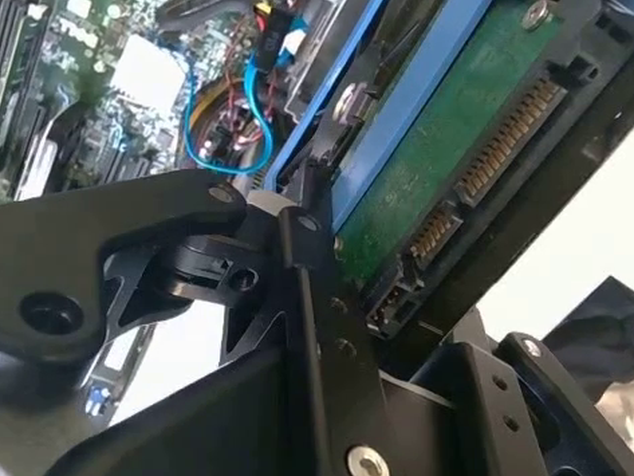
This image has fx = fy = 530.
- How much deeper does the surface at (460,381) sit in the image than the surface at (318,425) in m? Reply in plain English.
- The depth offset of the surface at (460,381) relative to the surface at (318,425) is 0.030 m.
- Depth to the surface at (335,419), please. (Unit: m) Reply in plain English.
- Relative to the camera, the surface at (335,419) sits at a depth of 0.070 m.
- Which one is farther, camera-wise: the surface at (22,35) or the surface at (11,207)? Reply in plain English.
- Of the surface at (22,35) and the surface at (11,207), the more remote from the camera is the surface at (22,35).
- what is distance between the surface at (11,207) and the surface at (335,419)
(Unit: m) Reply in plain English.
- Measured in 3D, the distance from the surface at (11,207) to the surface at (335,419) is 0.056 m.
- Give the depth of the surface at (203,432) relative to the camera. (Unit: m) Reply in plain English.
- The depth of the surface at (203,432) is 0.068 m.
